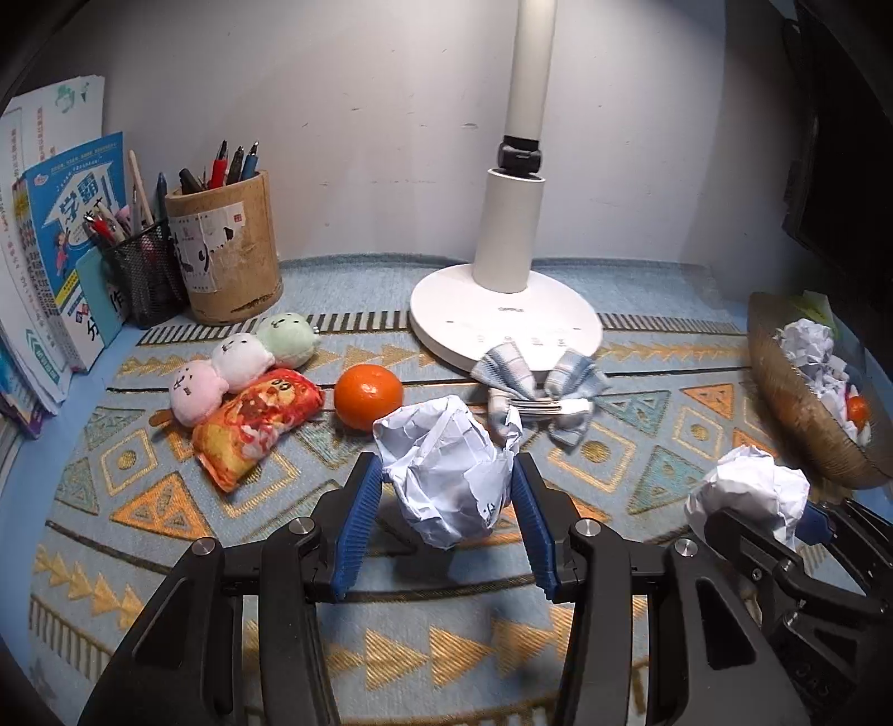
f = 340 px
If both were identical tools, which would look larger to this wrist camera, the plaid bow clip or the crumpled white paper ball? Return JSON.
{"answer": "the crumpled white paper ball"}
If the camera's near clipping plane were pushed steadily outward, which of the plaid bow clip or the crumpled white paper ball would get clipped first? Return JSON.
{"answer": "the crumpled white paper ball"}
